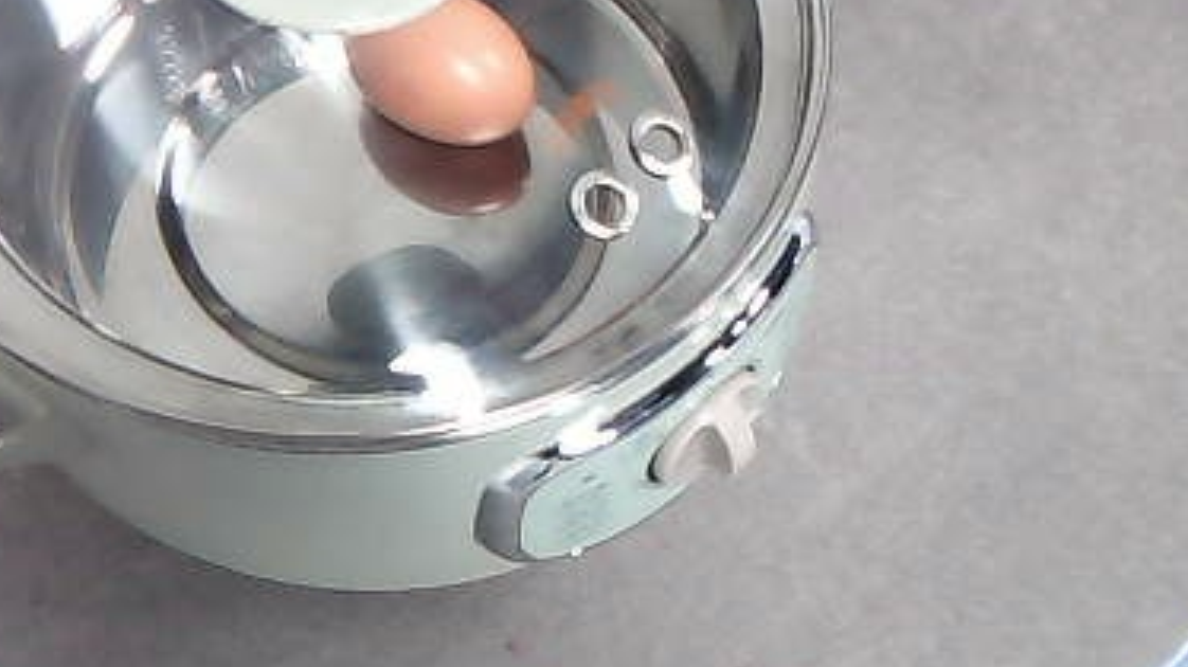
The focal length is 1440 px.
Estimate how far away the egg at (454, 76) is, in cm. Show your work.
Real size ≈ 4.8 cm
Opposite edges: (375, 110), (521, 48)
Apparent size = √((521 − 375)² + (110 − 48)²) = 159 px
Depth = focal length × real size ÷ apparent size = 1440 × 4.8 ÷ 159 = 43.5 cm
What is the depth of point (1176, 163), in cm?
54.0
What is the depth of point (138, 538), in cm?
44.5
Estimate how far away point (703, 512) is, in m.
0.471
